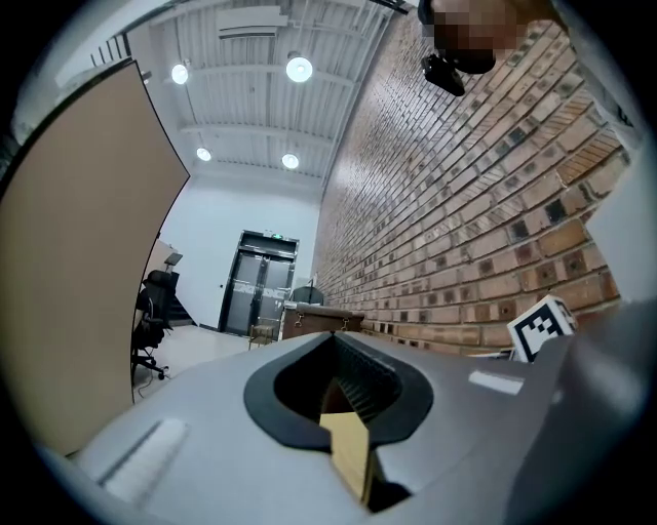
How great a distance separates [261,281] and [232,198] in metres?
3.001

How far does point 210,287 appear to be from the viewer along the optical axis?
3667 millimetres

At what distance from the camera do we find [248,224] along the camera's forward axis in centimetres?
445.8

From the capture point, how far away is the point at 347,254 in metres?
1.517

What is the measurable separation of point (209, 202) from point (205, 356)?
467.1 cm

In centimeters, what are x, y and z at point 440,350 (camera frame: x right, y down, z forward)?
(35.7, 29.0, 39.0)

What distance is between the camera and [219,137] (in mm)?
3609

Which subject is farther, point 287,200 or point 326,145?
point 287,200

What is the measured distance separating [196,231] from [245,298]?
8.740 feet

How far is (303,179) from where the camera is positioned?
543.2cm

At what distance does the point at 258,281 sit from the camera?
415.0 cm

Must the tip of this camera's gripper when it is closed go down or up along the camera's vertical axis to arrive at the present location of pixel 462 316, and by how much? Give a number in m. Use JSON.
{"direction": "down", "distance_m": 0.112}

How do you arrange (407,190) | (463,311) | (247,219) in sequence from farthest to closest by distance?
(247,219) > (407,190) > (463,311)

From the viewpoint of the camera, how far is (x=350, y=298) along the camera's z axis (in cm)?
123.4

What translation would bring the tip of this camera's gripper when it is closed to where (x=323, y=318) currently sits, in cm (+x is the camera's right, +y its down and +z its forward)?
(-3.3, 22.4, 59.6)

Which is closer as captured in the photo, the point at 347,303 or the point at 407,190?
the point at 407,190

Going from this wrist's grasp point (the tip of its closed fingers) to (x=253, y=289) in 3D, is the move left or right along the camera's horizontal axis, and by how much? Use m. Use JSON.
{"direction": "left", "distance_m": 2.141}

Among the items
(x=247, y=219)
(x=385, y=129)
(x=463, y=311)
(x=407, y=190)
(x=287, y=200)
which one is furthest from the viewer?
(x=287, y=200)

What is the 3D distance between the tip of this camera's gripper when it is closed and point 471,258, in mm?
486

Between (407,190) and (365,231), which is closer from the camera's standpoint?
(407,190)

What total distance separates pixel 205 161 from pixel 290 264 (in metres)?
5.455

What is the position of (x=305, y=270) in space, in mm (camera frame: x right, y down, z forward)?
(-700, 303, 4526)

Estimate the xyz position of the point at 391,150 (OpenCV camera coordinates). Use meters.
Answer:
(0.444, -0.782, 0.920)

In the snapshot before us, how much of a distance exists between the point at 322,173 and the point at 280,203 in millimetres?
1969

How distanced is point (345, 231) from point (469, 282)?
145.5cm

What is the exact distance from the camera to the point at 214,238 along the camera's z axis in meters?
4.023

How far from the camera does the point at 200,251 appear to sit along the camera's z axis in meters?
3.810
